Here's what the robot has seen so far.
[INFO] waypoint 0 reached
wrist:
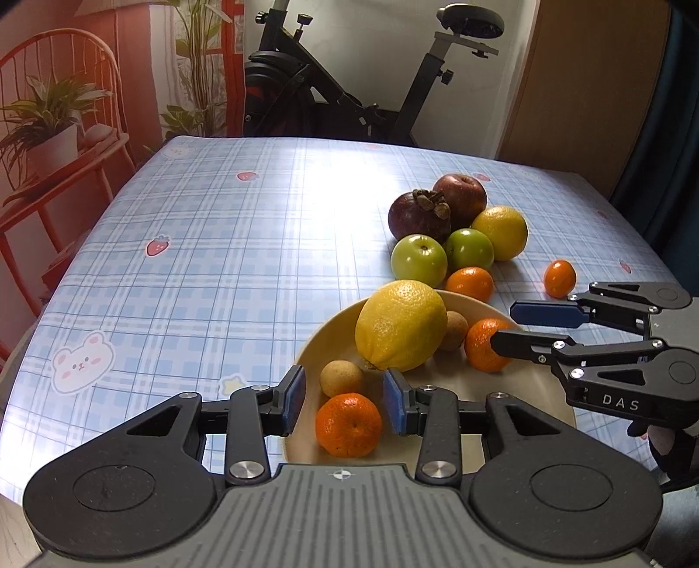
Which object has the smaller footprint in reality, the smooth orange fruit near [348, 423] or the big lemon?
The smooth orange fruit.
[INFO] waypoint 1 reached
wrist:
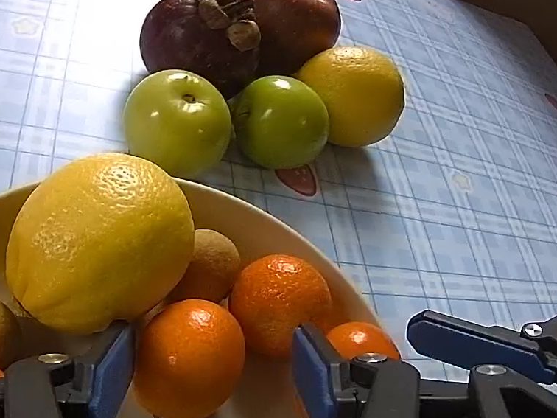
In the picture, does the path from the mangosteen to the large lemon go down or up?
Down.
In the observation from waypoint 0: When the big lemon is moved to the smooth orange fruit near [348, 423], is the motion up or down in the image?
Down.
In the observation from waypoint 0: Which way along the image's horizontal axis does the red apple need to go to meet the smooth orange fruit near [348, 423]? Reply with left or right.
Left.
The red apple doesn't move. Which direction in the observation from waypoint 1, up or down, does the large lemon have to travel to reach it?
Up.
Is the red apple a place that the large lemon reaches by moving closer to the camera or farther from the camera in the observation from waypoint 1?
Farther.
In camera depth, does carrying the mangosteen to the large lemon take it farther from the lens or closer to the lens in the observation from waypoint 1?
Closer.
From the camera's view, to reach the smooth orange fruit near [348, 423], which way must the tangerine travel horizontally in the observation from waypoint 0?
Left.
